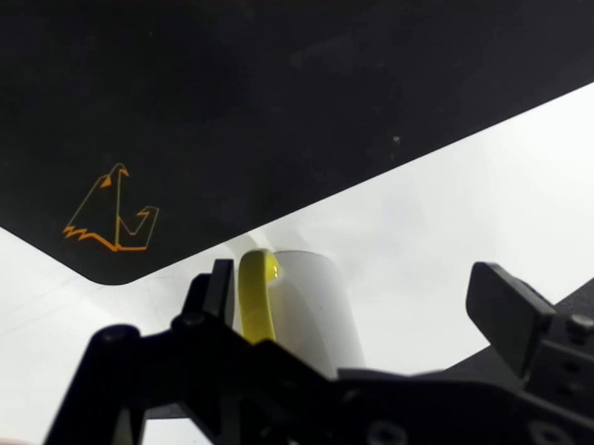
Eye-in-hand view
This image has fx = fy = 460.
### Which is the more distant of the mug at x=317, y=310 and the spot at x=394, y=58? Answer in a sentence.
My answer is the mug at x=317, y=310.

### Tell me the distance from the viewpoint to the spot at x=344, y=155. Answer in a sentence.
The camera is 22.4 centimeters from the spot at x=344, y=155.

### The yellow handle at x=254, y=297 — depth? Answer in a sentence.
It's roughly 21.4 centimeters from the lens.

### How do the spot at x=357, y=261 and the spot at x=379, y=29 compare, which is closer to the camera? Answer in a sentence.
It's the spot at x=379, y=29.

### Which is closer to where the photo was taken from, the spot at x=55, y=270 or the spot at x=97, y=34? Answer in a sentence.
The closer one is the spot at x=97, y=34.

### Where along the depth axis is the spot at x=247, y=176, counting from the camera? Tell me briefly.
Somewhere near 22.5 centimeters.

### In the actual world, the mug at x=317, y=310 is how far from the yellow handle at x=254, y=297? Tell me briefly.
approx 4.6 centimeters

